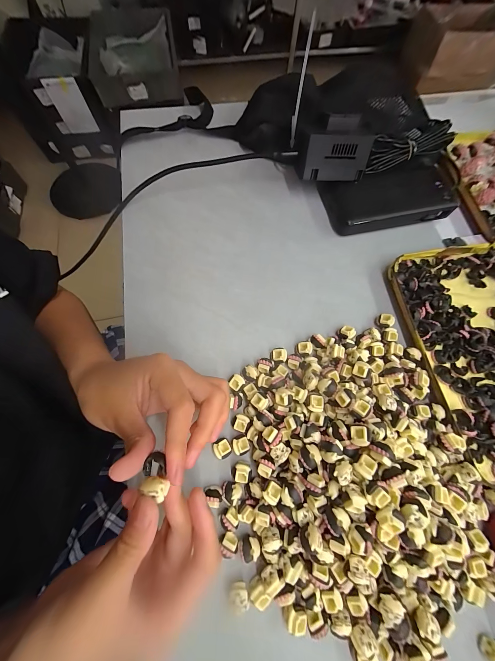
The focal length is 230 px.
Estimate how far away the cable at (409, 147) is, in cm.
30.1
